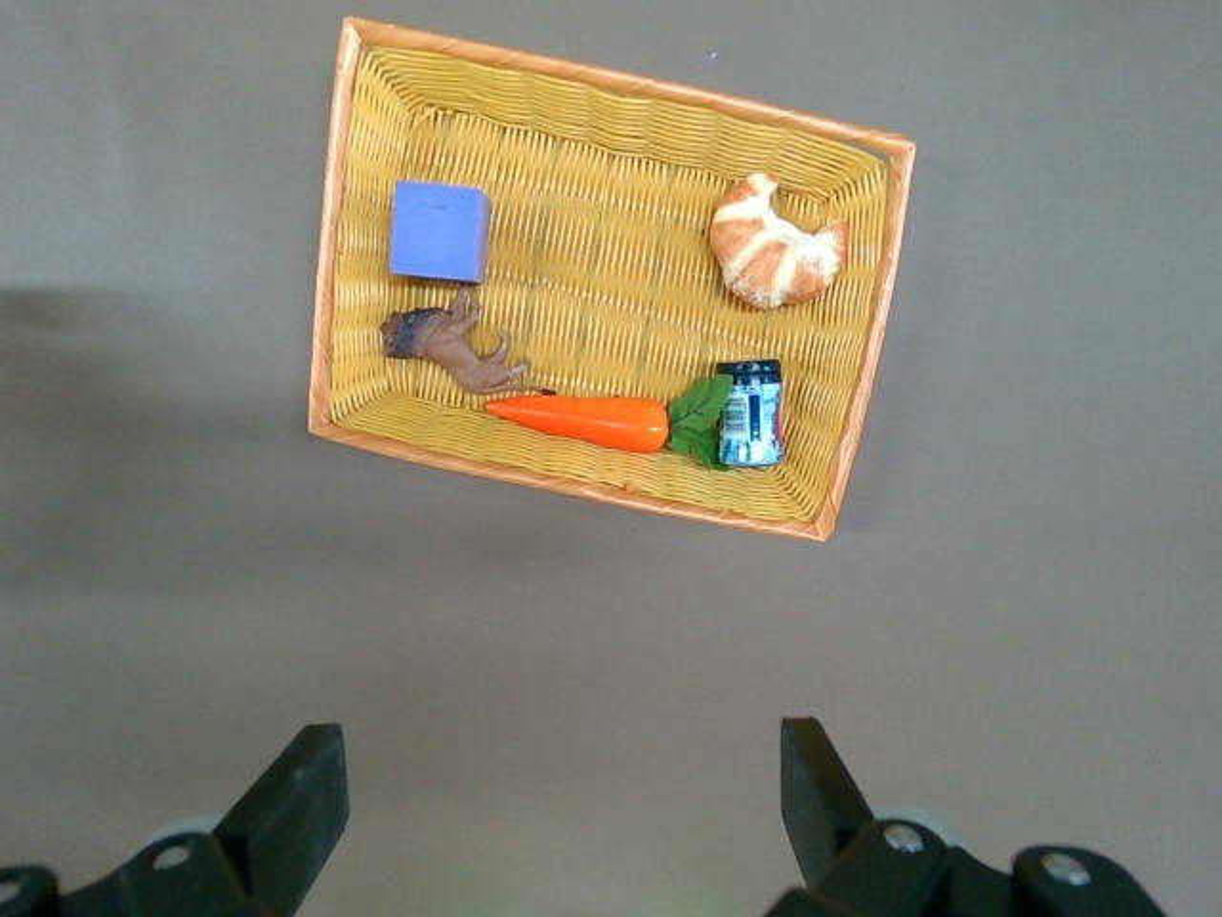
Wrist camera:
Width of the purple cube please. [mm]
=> 67 millimetres.
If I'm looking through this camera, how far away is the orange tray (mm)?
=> 502 millimetres.
